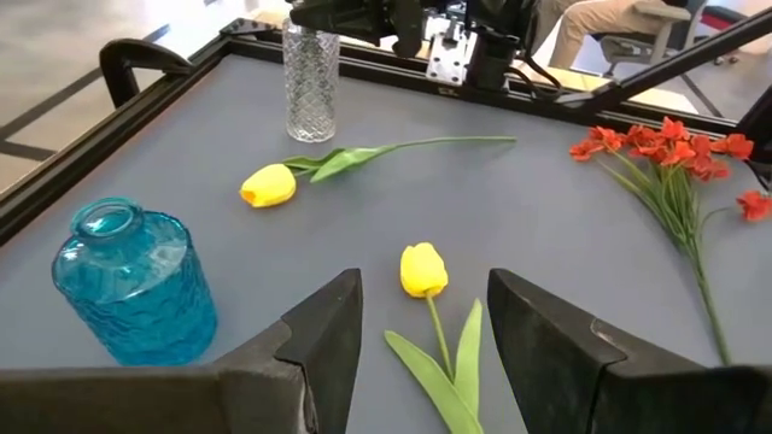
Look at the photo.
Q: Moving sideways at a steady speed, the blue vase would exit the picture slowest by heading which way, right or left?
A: right
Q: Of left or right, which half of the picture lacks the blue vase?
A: right
